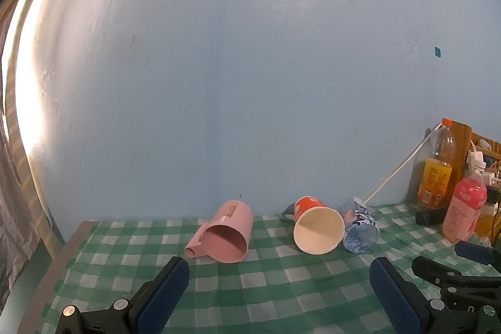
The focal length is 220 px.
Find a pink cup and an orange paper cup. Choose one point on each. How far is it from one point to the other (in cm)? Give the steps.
Pink cup: pixel (225, 239), depth ≈ 35.7 cm
Orange paper cup: pixel (319, 226), depth ≈ 37.0 cm
Difference in the image plane ≈ 16.2 cm
Depth difference = 37.0 - 35.7 = 1.3 cm
Distance = √(difference in the image plane² + depth difference²) = √(16.2² + 1.3²) = 16.3 cm
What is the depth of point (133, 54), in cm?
28.0
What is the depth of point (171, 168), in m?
0.393
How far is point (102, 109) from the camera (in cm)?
30.5
